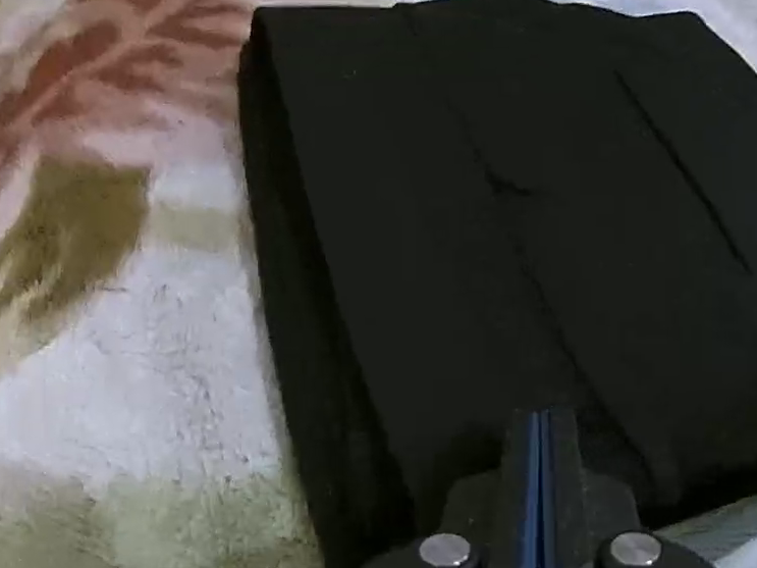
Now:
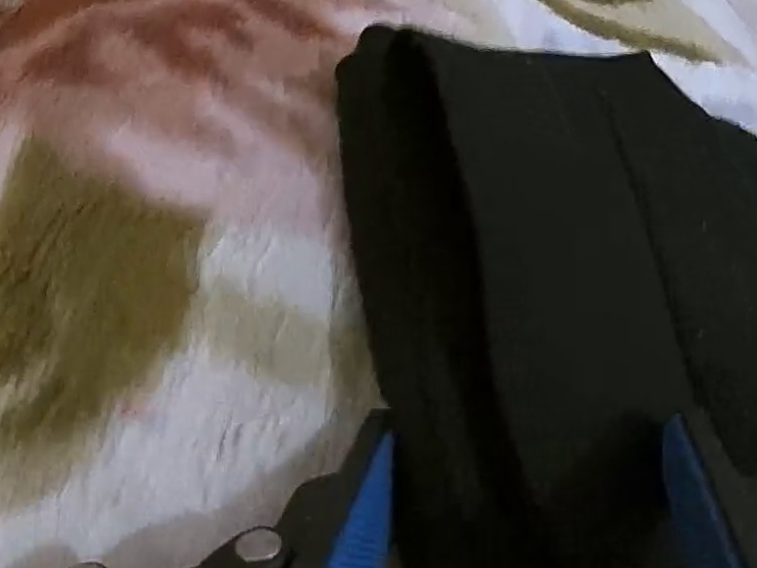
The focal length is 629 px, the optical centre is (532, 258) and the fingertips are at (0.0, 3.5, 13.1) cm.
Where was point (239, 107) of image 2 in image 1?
[172, 101]
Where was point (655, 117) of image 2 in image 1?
[476, 15]
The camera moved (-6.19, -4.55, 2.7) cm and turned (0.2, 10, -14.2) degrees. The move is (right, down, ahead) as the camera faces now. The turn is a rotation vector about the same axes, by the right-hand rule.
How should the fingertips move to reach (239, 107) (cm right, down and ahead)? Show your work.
Match in image 1: (172, 101)
Lens distortion: too large to triangulate
Depth ≈ 12.0 cm
Right of the camera ≈ -6.2 cm
Down from the camera ≈ -3.2 cm
Offset = (right, down, depth) − fingertips = (-6.2, -3.2, 12.0) − (0.0, 3.5, 13.1) = (-6.2, -6.7, -1.1) cm
Between the fingers? no
